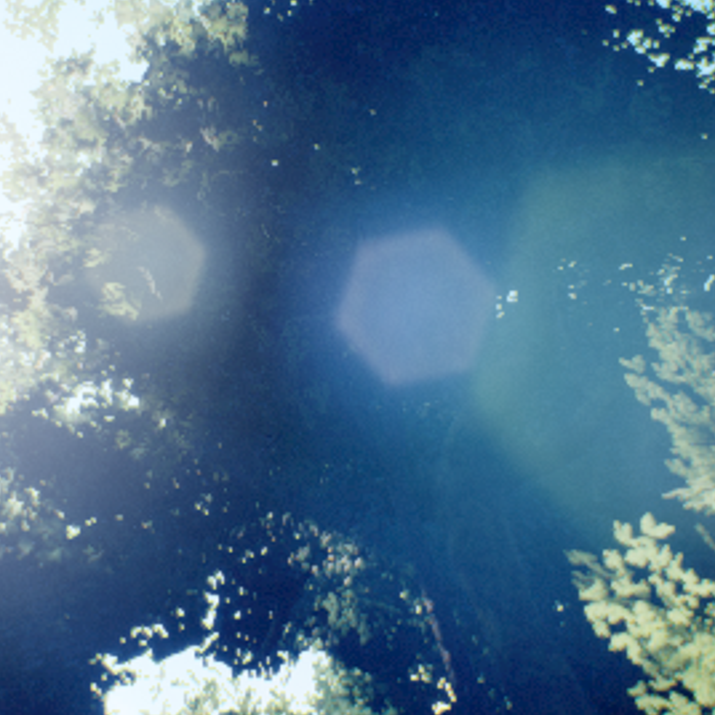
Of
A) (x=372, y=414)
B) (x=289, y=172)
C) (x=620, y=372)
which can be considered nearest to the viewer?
(x=289, y=172)

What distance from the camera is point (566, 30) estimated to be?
20.4 metres

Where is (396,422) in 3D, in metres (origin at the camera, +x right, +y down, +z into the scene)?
(0.92, 1.68, 23.82)

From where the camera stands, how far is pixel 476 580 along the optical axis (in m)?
26.4

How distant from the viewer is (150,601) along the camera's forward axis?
2674 centimetres

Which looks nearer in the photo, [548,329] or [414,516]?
[414,516]

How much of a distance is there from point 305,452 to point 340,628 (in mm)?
12873

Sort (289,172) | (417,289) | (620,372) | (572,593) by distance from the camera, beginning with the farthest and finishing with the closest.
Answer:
(572,593), (620,372), (417,289), (289,172)

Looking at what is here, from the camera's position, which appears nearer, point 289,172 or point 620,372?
point 289,172

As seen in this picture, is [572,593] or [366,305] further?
[572,593]

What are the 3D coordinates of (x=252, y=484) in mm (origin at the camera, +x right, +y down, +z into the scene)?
(-2924, 3283, 22942)

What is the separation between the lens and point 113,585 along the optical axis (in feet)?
92.3

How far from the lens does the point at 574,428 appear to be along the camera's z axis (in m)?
28.5

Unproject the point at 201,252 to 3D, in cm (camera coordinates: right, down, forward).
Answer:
(-463, -313, 2432)

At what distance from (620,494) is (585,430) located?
6953mm

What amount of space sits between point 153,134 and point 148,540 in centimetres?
1207

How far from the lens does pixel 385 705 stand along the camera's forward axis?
130 ft

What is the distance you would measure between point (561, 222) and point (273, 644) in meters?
15.3

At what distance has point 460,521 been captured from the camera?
27063 millimetres

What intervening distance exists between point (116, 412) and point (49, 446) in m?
7.81

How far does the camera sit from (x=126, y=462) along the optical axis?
24992 mm

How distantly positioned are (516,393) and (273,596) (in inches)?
384

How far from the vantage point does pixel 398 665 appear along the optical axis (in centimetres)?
3722
